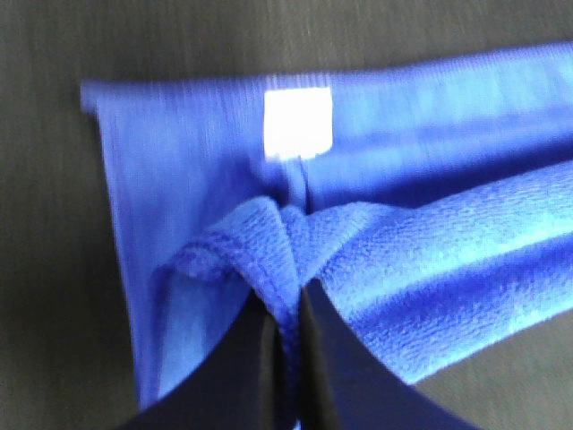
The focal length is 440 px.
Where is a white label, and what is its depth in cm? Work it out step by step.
Position in the image: (297, 129)
Edges: (297, 89), (298, 157)
Apparent size = sqrt((298 - 297)**2 + (157 - 89)**2) = 68 px
Real size ~ 2.5 cm
Distance from the camera = focal length * real size / apparent size = 440 * 2.5 / 68 = 16.2 cm
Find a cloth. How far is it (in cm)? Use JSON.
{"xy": [431, 221], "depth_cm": 16.7}
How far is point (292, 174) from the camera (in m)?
0.163
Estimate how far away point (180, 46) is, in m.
0.149
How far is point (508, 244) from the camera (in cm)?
17.4
